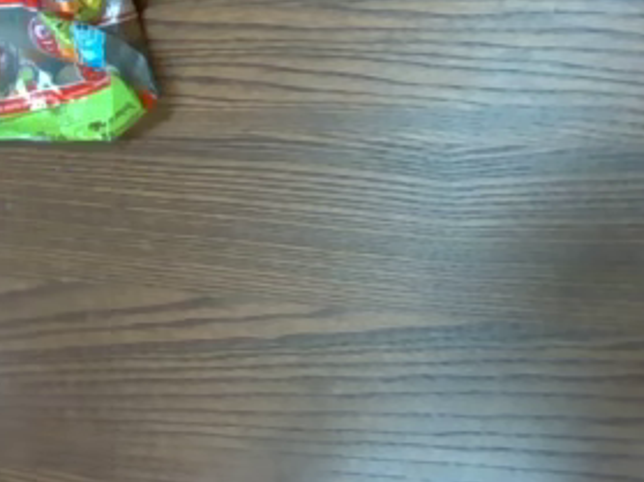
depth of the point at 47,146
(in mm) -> 454 mm.
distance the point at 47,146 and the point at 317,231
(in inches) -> I get 7 in.
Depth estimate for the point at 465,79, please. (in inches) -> Somewhere near 15 in.
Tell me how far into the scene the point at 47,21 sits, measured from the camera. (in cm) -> 38 cm or so.
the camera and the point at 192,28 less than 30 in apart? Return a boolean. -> True
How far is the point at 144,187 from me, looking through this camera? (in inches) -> 17 in.
